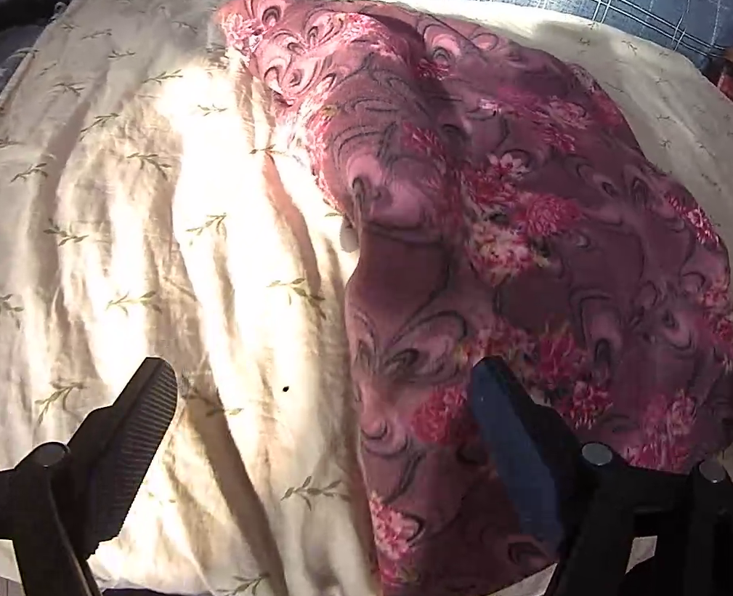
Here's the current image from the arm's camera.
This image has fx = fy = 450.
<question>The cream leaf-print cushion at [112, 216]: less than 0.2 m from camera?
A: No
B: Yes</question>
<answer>B</answer>
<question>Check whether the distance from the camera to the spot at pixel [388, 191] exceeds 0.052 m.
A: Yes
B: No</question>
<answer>A</answer>
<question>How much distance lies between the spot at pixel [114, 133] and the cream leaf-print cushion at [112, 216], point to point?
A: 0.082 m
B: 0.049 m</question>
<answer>B</answer>
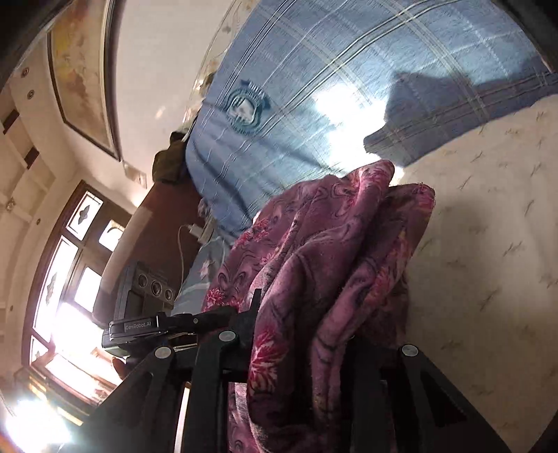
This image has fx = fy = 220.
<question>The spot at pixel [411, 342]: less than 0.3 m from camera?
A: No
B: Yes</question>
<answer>B</answer>
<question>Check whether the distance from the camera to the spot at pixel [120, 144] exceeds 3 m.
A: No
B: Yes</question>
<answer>A</answer>
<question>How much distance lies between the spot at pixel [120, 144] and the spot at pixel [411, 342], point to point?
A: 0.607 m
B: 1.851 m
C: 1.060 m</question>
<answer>B</answer>
